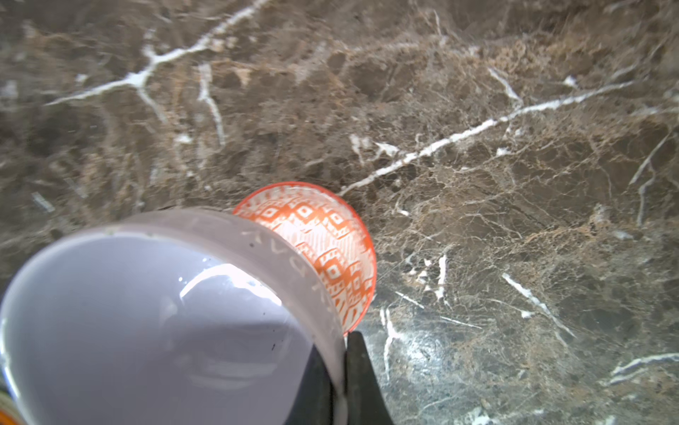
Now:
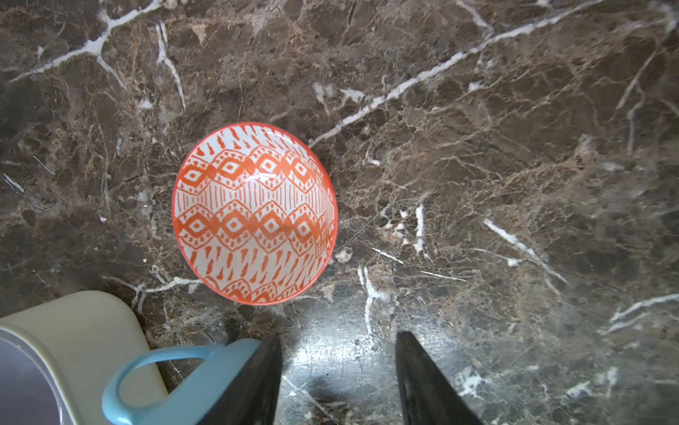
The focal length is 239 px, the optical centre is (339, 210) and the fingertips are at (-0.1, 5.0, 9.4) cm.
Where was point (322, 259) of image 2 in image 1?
[358, 311]
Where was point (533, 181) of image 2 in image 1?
[549, 242]
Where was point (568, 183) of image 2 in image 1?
[581, 246]
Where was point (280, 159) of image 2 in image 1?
[317, 207]
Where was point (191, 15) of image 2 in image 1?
[236, 59]
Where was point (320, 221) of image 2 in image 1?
[351, 267]
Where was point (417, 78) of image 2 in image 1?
[449, 139]
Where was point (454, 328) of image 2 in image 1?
[467, 371]
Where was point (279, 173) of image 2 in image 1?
[313, 219]
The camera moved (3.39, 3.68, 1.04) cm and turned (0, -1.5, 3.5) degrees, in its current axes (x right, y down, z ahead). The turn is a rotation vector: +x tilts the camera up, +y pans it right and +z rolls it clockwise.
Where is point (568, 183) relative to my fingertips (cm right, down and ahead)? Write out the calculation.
Match in image 1: (581, 246)
Lens distortion: small, but non-square pixels can throw off triangulation
Estimated depth: about 19.1 cm
Right of the camera: about 18.4 cm
Down from the camera: about -2.0 cm
From the fingertips = (right, down, depth) - fingertips = (18.4, -2.0, 19.1) - (-0.1, 5.0, 9.4) = (18.5, -7.0, 9.7) cm
Between the fingers? no
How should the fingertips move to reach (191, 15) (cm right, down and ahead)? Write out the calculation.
Match in image 1: (236, 59)
Lens distortion: small
Corrected for the turn = (236, 59) rotated by (0, 1.5, -3.5) degrees = (234, 67)
Shift in y = 67 - 15 = 52 px
Pixels from centre = 67 - 210 = -143 px
Depth = (focal length * move down - pixels from centre * move ahead) / shift = (239 * 3.68 - (-143) * 1.04) / 52 = (879.52 - (-148.72)) / 52 = 1028.24 / 52 = 19.8 cm
Right of the camera: about -12.3 cm
Down from the camera: about -15.2 cm
From the fingertips = (right, down, depth) - fingertips = (-12.3, -15.2, 19.8) - (-0.1, 5.0, 9.4) = (-12.2, -20.2, 10.4) cm
Between the fingers? no
